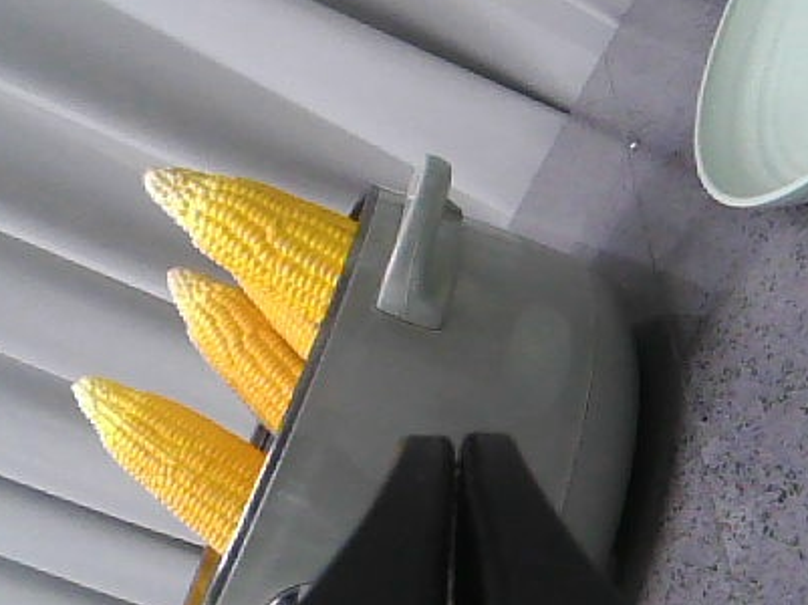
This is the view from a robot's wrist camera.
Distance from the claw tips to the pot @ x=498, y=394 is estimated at 23 cm.
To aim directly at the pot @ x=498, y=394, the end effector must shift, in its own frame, down.
